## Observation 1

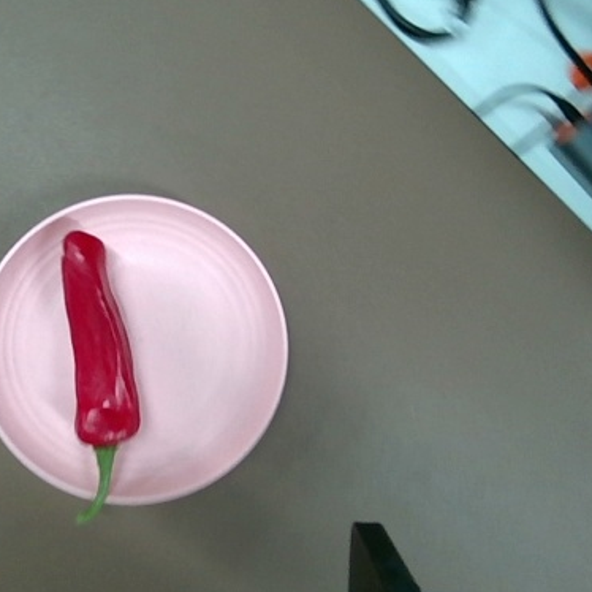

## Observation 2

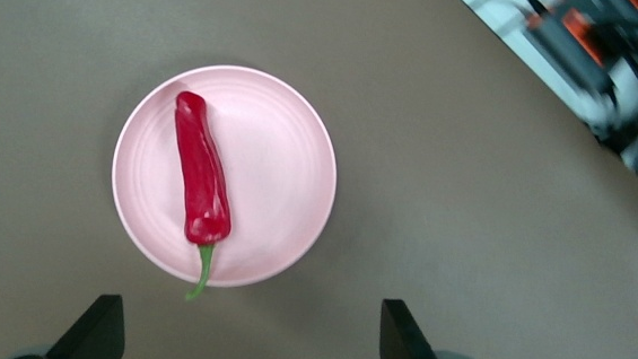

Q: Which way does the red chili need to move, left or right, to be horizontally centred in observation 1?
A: right
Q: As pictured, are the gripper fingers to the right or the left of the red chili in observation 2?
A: right
